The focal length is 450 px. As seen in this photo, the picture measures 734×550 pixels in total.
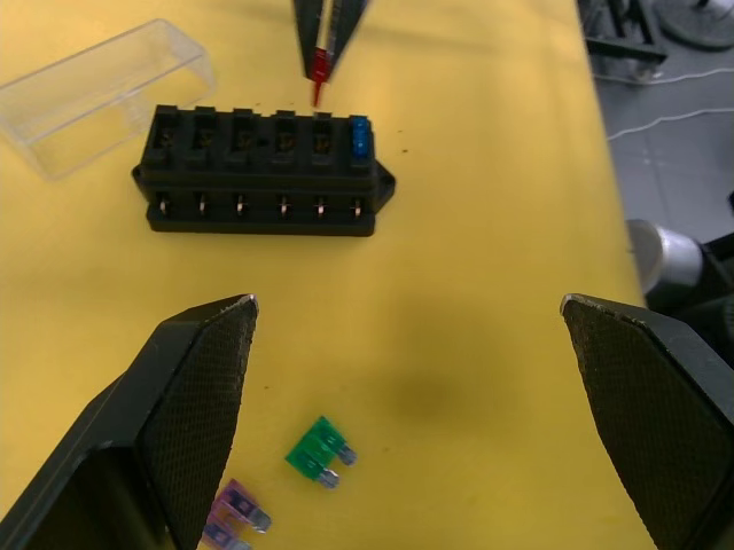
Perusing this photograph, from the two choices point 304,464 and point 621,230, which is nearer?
point 304,464

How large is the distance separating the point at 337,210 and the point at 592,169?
0.140 m

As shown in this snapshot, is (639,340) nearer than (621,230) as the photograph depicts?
Yes

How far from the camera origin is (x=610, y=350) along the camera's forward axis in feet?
0.272

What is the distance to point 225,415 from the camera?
0.264 feet

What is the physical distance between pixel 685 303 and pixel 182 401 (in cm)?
40.9

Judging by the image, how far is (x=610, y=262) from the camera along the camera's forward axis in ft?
0.660

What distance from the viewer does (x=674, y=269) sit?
0.359 meters

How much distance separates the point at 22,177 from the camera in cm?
19.1

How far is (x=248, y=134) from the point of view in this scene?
0.573ft

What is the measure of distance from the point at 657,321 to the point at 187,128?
16.4 centimetres

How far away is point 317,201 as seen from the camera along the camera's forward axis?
0.178m

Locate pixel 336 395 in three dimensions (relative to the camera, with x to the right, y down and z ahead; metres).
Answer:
(-0.010, 0.044, 0.158)

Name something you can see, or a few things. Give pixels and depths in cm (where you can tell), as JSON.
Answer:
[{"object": "purple fuse", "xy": [234, 512], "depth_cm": 13.1}, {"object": "green fuse", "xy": [318, 450], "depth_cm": 14.2}, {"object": "clear cover", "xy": [101, 92]}]

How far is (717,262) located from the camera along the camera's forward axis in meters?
0.353

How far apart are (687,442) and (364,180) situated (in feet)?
0.431

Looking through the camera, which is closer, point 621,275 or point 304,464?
point 304,464

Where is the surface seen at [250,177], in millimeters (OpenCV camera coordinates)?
(-42, -35, 168)
